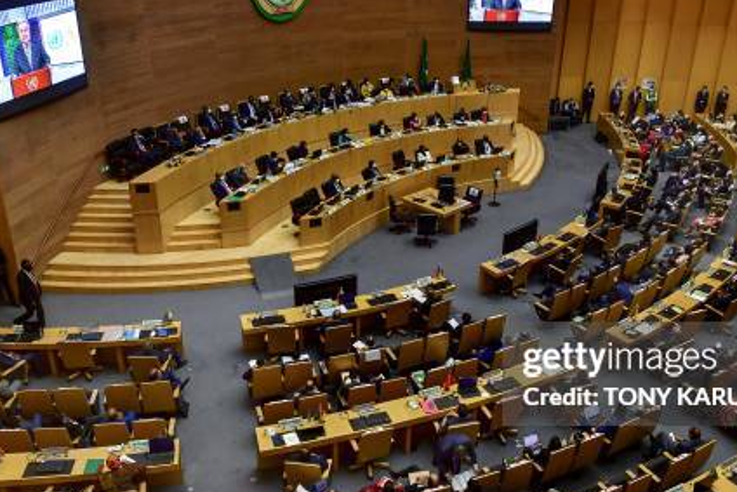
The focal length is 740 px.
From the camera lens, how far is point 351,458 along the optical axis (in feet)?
31.1

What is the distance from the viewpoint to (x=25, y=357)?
11219 mm

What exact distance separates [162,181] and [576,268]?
8040 mm

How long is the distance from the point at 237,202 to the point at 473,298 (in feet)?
16.0

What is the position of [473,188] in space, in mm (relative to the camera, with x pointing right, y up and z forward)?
(2416, 1313, 16916)

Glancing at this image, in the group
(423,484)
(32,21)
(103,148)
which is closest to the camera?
(423,484)

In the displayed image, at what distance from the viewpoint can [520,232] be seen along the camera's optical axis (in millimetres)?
14400

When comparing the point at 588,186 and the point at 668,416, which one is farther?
the point at 588,186

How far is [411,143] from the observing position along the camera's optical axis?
61.0ft

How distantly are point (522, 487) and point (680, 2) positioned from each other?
21157 millimetres

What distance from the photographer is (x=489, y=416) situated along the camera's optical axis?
9.89 meters

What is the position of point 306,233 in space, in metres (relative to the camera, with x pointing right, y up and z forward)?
(-1.22, 0.24, 14.86)

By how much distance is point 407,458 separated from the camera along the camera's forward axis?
9.63 metres

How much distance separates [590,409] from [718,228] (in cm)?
792

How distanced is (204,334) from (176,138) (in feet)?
18.5

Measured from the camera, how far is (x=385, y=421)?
9.37m

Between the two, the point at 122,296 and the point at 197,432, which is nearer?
the point at 197,432

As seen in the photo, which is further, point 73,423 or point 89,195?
point 89,195

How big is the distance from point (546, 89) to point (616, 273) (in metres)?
11.6

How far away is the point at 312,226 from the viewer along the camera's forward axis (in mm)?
14834

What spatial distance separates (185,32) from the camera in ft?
57.1

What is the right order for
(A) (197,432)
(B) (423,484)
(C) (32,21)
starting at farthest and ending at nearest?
(C) (32,21) > (A) (197,432) > (B) (423,484)

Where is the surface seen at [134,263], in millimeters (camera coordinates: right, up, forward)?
(-4331, -327, 14022)
